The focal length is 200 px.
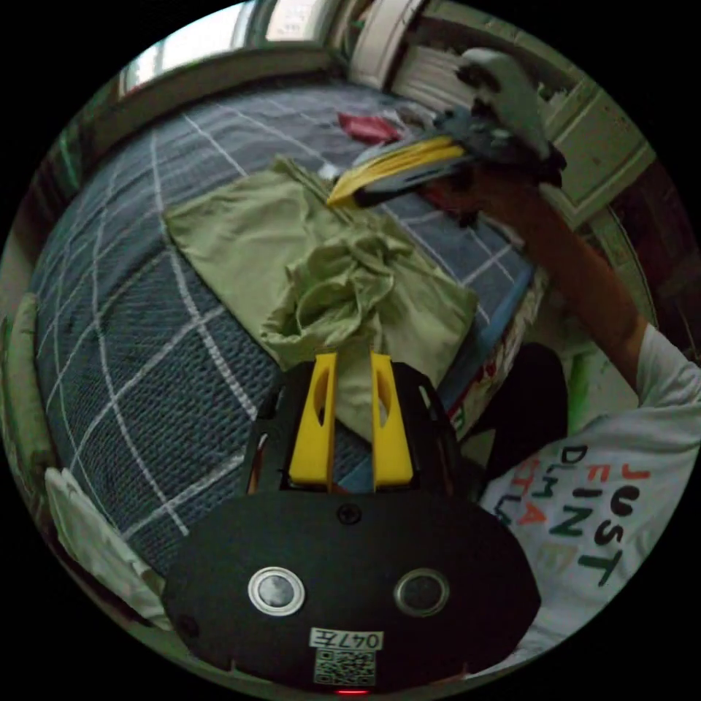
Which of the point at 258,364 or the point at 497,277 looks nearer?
the point at 258,364

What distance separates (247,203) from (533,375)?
0.668 meters

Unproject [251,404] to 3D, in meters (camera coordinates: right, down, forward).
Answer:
(-0.122, 0.058, 0.221)

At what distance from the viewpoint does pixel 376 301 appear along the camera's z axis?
274 millimetres

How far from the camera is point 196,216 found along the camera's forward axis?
25.8 cm

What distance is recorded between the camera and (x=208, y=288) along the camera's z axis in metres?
0.244

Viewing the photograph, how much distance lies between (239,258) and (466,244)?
1.583 ft

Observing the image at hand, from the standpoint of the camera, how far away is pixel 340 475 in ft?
0.742

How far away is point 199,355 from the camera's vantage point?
0.216 m

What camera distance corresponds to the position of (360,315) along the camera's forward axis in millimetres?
257

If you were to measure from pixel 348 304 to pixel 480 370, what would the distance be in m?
0.253

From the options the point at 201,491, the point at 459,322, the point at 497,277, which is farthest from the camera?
the point at 497,277

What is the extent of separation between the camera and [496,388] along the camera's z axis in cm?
35.0

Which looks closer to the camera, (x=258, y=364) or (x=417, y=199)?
(x=258, y=364)

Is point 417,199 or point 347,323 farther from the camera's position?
point 417,199

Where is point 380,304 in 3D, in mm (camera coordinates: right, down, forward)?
(38, -73, 283)

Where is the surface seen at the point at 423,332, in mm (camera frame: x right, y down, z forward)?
(100, -34, 283)

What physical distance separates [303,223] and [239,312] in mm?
186

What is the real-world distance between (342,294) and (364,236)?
111 millimetres

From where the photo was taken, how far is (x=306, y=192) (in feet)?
1.018

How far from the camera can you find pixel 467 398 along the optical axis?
0.301 meters

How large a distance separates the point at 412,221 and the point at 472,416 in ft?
1.344

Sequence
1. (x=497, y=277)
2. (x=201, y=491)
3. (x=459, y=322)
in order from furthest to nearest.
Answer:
(x=497, y=277)
(x=459, y=322)
(x=201, y=491)
